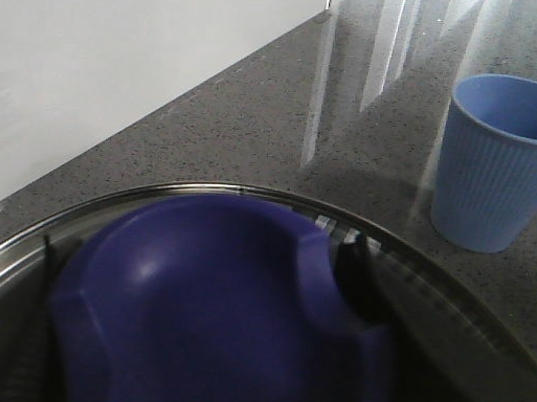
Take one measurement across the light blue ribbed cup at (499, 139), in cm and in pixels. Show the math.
True size ~ 12.3 cm
Endpoints: (482, 251), (509, 75)
Size in the image = sqrt((509 - 482)**2 + (251 - 75)**2) = 178 px
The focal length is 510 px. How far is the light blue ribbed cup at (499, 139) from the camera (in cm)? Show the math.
Distance from the camera = focal length * true size / size in the image = 510 * 12.3 / 178 = 35.2 cm
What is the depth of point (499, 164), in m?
0.31
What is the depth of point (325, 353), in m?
0.09
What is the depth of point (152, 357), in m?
0.10
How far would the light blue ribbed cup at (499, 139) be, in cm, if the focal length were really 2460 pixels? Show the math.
Distance from the camera = focal length * true size / size in the image = 2460 * 12.3 / 178 = 170.0 cm
